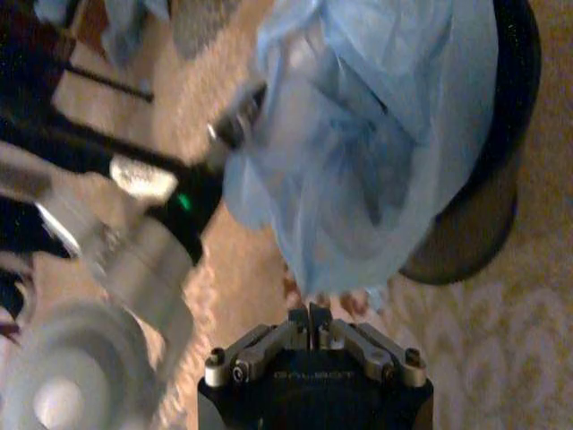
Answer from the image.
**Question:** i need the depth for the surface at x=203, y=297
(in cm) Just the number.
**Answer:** 70.2

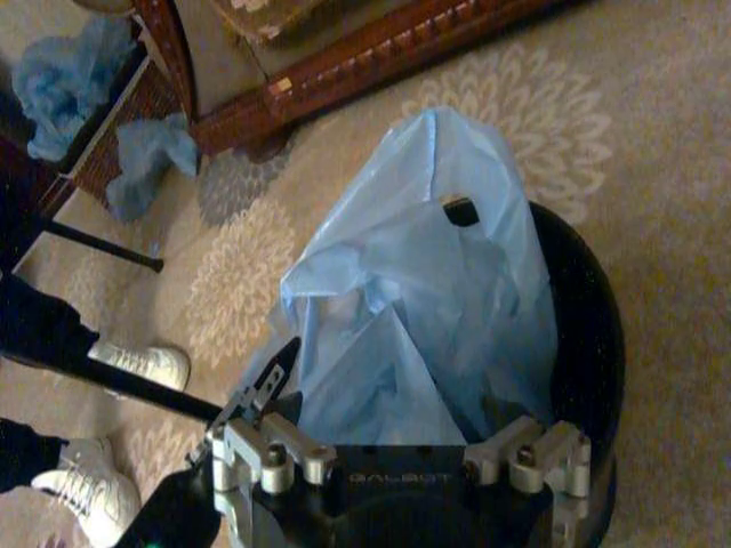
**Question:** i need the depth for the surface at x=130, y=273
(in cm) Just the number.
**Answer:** 110.5

